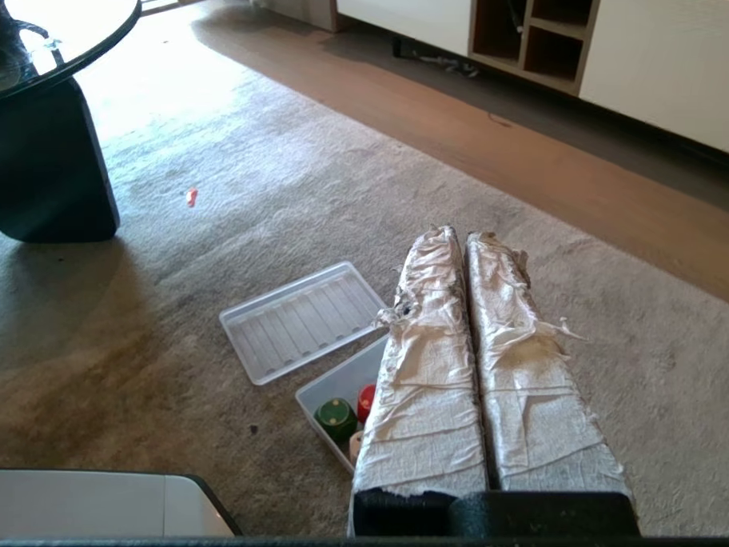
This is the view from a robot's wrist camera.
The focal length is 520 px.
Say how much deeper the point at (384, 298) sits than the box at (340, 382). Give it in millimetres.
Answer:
182
